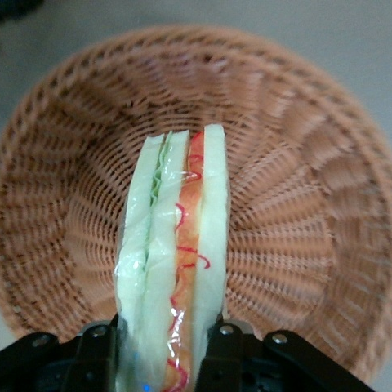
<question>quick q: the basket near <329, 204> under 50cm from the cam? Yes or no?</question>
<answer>yes</answer>
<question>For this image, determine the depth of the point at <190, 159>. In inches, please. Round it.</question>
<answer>roughly 6in</answer>
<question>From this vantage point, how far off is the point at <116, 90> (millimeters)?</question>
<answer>roughly 217mm</answer>
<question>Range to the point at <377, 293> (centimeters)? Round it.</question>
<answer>roughly 19cm</answer>
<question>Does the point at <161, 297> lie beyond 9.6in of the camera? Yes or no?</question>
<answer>no</answer>
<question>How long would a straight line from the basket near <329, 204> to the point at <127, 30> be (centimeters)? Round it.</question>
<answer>roughly 20cm</answer>
